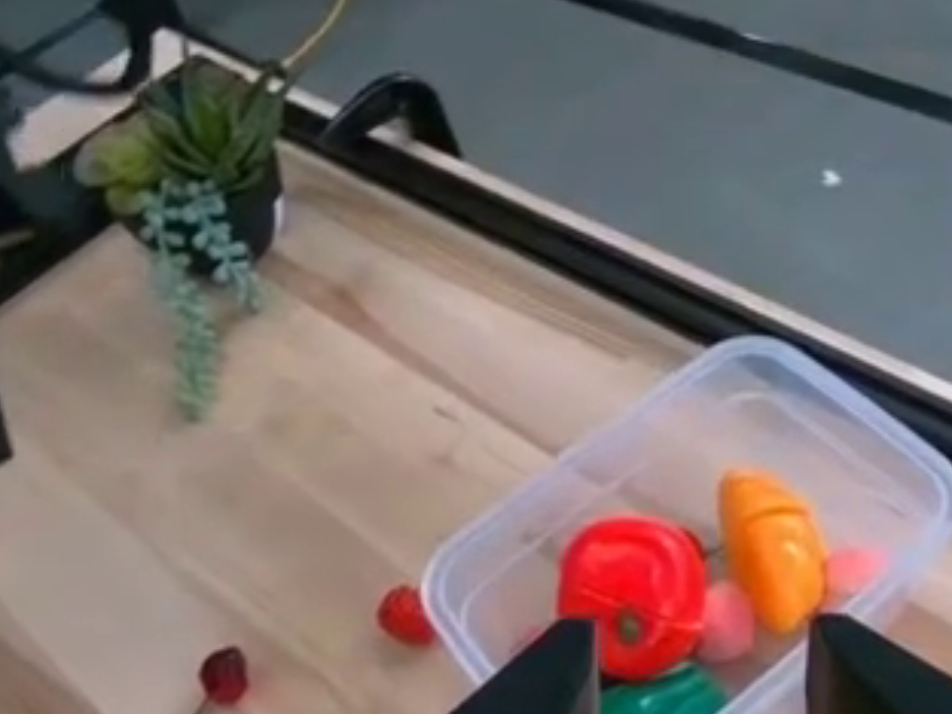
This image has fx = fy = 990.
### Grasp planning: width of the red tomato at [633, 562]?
5.3 cm.

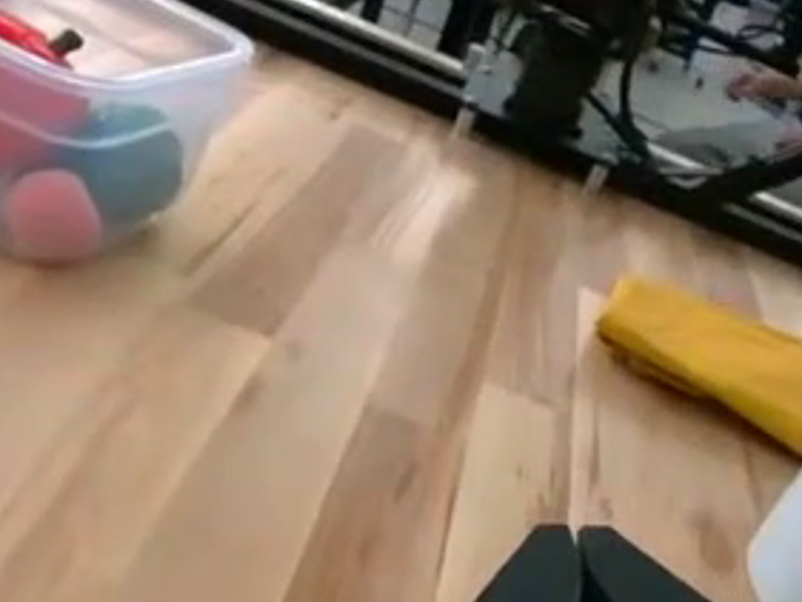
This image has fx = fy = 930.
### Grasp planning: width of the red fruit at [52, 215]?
3.1 cm.

